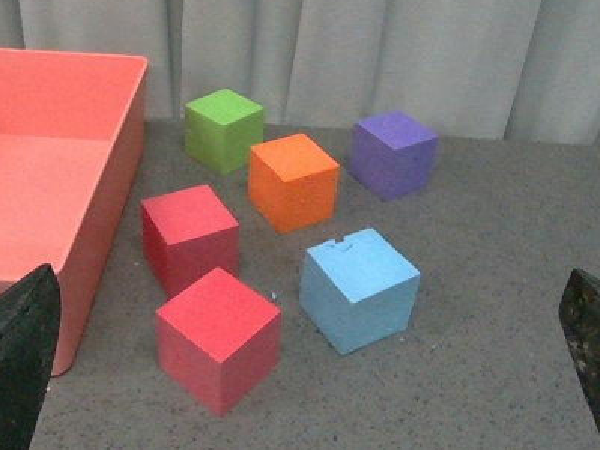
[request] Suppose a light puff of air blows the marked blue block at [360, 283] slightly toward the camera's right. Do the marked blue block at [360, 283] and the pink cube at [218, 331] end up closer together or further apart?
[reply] further apart
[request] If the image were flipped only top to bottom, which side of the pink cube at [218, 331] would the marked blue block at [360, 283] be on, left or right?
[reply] right
